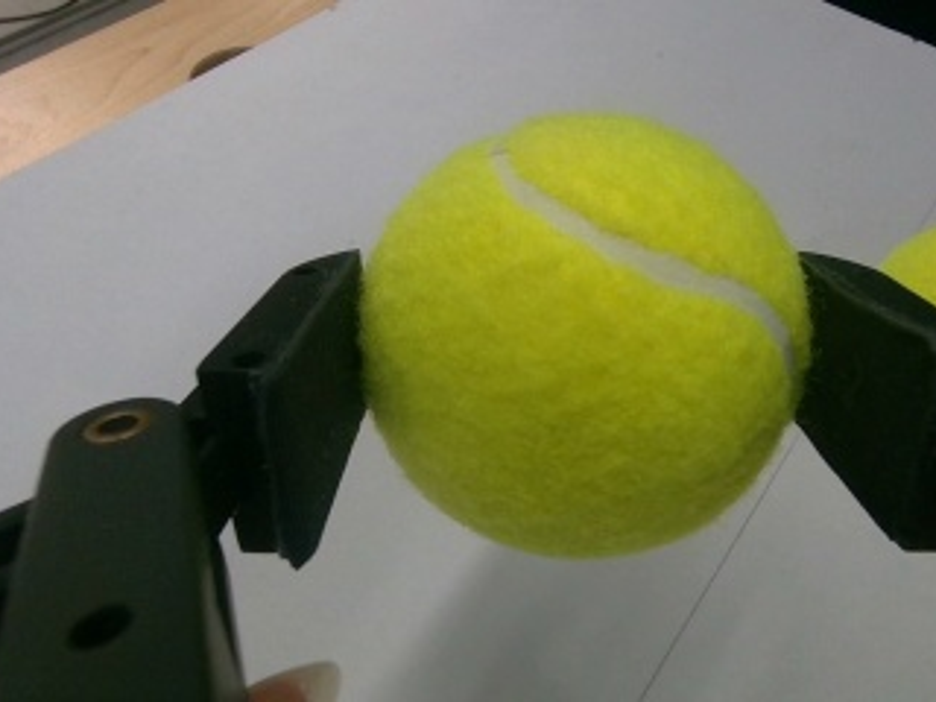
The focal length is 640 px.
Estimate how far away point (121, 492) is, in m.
0.062
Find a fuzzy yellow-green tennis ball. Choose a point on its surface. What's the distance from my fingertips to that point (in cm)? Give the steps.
Where the fingertips would meet: pixel (562, 323), depth: about 10.8 cm
Fuzzy yellow-green tennis ball: pixel (589, 329), depth: about 6.4 cm
Ahead = object depth - fingertip depth = 6.4 - 10.8 = -4.4 cm
Right of the fingertips: about 0.1 cm
Down from the fingertips: about 0.2 cm
Total distance = sqrt(ahead^2 + right^2 + down^2) = sqrt((-4.4)^2 + 0.1^2 + 0.2^2) = 4.4 cm
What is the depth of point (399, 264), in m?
0.075
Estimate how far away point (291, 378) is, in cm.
7.5
